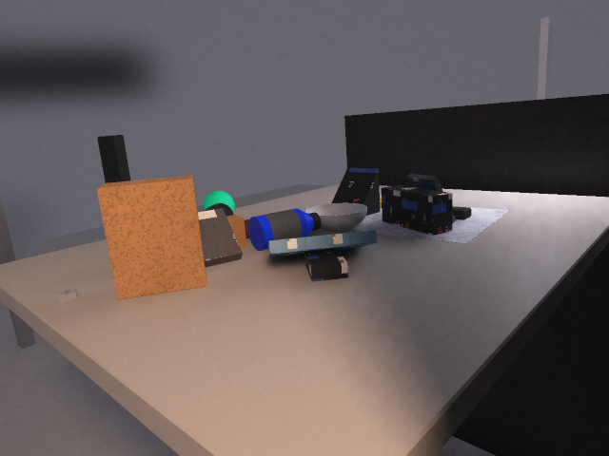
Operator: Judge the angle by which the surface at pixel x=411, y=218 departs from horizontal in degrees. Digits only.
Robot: 90
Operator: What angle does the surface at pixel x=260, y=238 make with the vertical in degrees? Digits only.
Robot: 0
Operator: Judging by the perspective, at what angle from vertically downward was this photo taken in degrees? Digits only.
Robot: 76
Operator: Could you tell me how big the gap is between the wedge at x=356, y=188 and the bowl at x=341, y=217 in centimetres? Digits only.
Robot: 3
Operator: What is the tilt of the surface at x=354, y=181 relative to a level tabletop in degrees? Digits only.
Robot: 51
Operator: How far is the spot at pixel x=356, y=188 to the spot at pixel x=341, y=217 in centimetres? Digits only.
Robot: 18
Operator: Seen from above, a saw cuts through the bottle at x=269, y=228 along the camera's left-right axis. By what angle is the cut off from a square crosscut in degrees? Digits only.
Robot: 58
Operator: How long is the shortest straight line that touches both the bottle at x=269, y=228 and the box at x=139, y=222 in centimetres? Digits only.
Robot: 11
